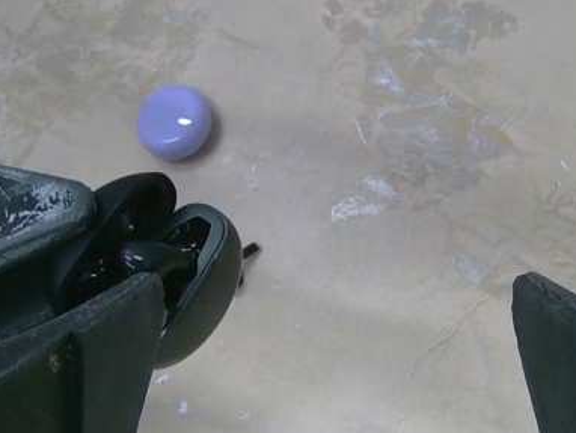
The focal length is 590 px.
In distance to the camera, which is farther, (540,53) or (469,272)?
(540,53)

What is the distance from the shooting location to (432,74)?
1.209 feet

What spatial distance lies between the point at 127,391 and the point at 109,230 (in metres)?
0.049

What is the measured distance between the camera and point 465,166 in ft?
1.133

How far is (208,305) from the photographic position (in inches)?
6.74

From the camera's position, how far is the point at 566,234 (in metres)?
0.319

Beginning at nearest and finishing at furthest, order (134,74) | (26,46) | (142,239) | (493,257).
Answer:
(142,239) → (493,257) → (134,74) → (26,46)

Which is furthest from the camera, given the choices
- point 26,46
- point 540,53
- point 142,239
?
point 26,46

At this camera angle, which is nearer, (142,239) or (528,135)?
(142,239)

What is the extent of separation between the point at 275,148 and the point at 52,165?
0.160 meters

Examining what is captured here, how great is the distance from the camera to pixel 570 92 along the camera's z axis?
0.341 metres

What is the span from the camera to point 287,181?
0.373m

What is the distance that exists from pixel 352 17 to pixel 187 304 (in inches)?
11.36

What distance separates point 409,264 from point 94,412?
0.249m

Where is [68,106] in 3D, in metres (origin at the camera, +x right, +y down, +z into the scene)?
(-0.155, -0.078, 0.434)

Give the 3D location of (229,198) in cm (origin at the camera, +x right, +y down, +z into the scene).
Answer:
(-3.6, -1.1, 38.0)

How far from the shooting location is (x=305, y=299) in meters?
0.348

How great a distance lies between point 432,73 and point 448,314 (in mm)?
152

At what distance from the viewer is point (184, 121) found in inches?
14.99

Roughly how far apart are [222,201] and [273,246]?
0.046 m

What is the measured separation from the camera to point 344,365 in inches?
13.04

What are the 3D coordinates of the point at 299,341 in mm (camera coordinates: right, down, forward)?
(7, 72, 342)

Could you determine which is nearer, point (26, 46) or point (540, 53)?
point (540, 53)
